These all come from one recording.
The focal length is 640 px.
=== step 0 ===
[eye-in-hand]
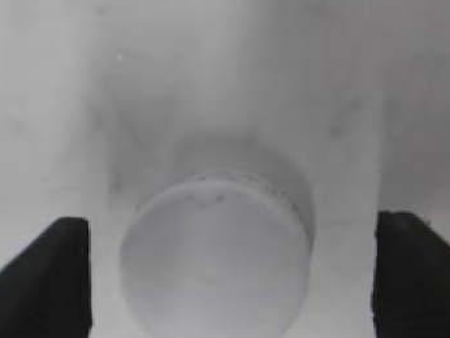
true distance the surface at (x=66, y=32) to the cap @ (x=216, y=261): 6 centimetres
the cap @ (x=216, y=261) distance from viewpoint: 14 centimetres
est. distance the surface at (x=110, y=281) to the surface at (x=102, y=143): 3 centimetres
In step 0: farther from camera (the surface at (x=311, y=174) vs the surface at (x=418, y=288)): The surface at (x=311, y=174)
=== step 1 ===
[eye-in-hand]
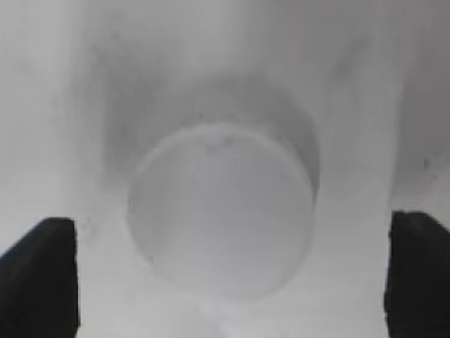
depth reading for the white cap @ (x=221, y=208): 14 centimetres
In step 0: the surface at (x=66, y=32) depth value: 13 centimetres
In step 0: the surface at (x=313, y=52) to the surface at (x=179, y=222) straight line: 5 centimetres
